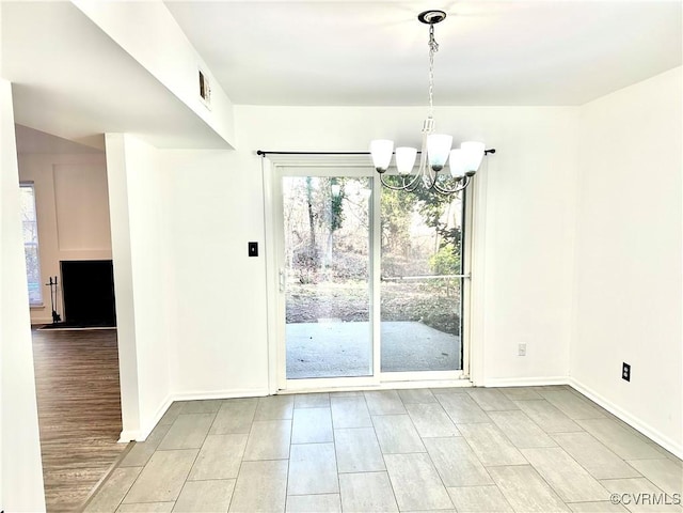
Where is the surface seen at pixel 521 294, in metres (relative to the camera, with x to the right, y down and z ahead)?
(1.55, 0.33, 3.41)

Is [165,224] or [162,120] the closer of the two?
[162,120]

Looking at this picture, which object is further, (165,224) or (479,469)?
(165,224)

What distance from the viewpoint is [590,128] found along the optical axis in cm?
316

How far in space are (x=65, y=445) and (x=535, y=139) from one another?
164 inches

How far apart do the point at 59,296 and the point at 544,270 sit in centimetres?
627

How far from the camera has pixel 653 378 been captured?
103 inches

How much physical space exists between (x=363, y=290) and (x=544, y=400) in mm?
1710

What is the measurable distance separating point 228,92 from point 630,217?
2.95 meters

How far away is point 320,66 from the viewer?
232cm

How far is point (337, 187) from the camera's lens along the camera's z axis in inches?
131

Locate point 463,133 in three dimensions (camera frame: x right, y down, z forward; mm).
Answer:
(1005, -1014, 3250)

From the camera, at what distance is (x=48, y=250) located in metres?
5.62

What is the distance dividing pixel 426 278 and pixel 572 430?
1.51m

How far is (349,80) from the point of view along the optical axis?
2.56 m

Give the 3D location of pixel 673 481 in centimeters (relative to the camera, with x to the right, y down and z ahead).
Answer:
(183, 124, 218)

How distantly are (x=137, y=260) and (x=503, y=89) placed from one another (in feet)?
9.22

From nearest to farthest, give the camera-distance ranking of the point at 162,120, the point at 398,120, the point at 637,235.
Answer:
the point at 162,120, the point at 637,235, the point at 398,120

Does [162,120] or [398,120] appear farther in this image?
[398,120]

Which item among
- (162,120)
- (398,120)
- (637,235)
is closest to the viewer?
(162,120)

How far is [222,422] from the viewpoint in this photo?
289 cm

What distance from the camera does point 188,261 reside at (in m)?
3.19

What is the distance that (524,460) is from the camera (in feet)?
7.86
